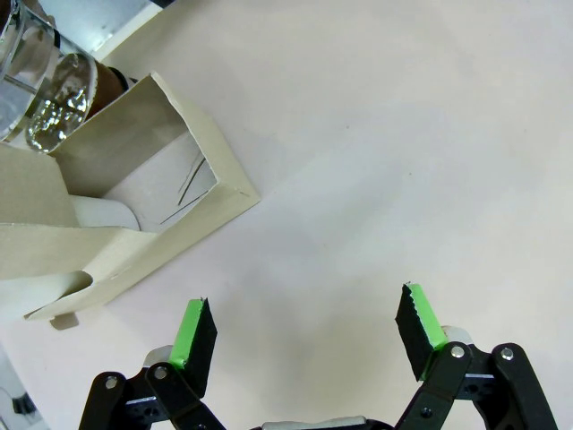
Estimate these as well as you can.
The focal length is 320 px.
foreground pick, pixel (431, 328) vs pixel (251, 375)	Pixel (431, 328).
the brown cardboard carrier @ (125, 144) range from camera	22cm.
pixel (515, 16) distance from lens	22cm.
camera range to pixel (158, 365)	9cm.
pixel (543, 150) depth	21cm.
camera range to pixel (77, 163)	20cm.
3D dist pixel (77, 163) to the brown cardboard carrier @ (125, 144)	4cm.
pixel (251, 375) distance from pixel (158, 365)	17cm.
